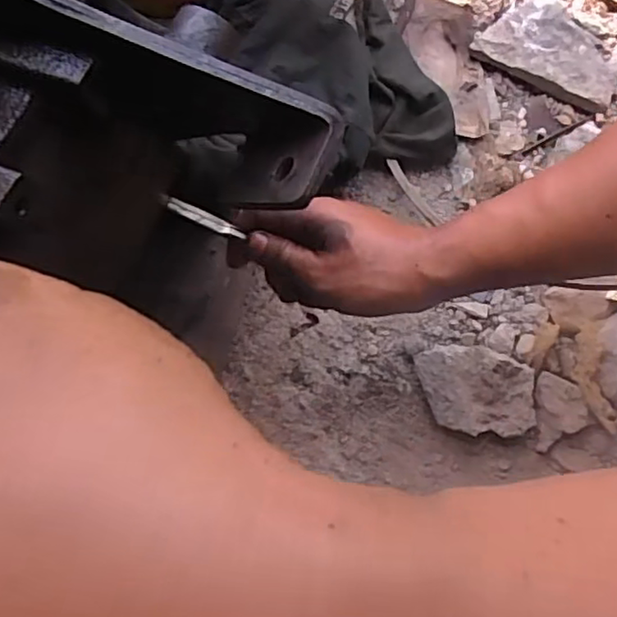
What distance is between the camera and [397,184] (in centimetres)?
58.7

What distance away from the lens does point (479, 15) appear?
614mm

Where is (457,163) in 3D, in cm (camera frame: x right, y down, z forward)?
(14.6, -14.1, 60.0)

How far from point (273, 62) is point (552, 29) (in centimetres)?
28.8

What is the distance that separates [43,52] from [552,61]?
1.517 feet

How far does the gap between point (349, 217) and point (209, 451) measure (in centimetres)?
29.4

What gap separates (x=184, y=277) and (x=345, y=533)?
18.07 inches

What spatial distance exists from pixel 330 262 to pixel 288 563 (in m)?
0.290

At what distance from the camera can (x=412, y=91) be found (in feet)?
1.849

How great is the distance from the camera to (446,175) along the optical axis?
1.964ft

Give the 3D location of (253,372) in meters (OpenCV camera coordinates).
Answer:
(-0.038, 0.047, 0.556)

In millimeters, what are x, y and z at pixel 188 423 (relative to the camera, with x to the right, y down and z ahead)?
(-15, 15, 99)

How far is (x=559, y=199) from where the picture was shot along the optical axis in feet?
1.035

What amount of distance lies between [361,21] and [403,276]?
31.6 centimetres

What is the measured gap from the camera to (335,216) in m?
0.378

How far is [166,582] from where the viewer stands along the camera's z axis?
8.6 cm

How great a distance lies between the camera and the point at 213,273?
541mm

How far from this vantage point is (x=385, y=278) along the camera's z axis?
14.29 inches
